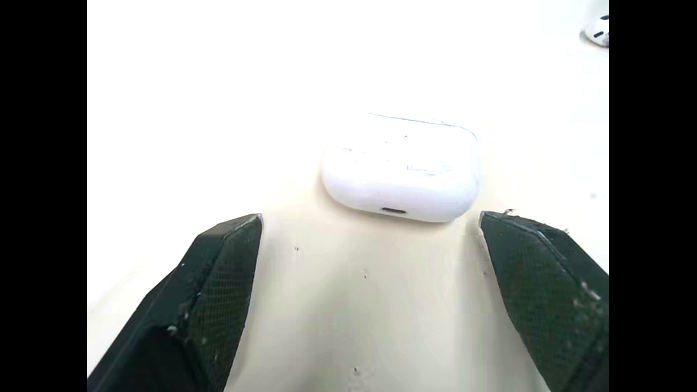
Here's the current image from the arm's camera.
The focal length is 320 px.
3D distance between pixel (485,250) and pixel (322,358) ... 6 cm
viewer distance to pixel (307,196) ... 12 cm
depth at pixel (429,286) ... 10 cm
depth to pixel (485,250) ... 11 cm
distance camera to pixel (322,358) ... 9 cm
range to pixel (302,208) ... 12 cm
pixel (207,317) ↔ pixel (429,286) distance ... 7 cm
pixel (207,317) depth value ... 6 cm
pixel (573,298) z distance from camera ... 6 cm
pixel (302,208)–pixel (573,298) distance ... 8 cm
